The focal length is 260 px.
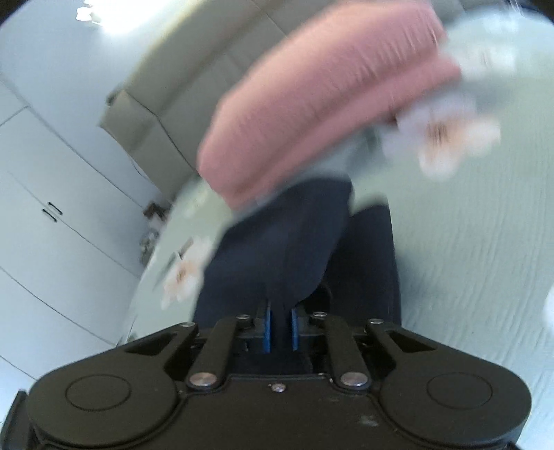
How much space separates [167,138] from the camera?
1066 millimetres

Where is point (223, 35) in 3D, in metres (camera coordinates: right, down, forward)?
(-0.216, -0.778, 0.738)

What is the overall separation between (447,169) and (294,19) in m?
0.836

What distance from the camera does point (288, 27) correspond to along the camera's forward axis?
0.691 meters

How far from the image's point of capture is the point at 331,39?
1.159 feet

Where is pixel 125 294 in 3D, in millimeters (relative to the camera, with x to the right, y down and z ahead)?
(-883, 314, 1266)

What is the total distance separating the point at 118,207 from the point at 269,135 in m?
1.376

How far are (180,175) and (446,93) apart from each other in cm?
116.3

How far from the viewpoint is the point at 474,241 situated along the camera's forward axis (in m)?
0.177

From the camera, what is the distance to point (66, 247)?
3.498 feet

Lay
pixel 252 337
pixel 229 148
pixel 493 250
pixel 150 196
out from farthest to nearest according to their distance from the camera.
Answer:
pixel 150 196 → pixel 229 148 → pixel 493 250 → pixel 252 337

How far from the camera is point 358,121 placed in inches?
17.47

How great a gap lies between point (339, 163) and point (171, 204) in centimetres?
111.1

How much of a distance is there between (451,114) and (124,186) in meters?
1.783

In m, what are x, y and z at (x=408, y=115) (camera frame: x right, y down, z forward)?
(0.212, -0.207, 0.354)

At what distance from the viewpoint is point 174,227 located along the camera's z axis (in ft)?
2.609

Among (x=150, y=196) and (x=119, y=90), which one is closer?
(x=119, y=90)

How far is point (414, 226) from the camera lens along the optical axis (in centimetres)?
23.1

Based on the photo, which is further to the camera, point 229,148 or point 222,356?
point 229,148

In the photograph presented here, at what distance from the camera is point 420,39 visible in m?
0.313

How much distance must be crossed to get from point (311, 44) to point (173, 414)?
1.745 feet

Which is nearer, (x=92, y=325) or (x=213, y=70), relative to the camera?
(x=213, y=70)

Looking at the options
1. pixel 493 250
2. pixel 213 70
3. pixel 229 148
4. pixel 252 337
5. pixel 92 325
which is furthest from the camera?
pixel 92 325
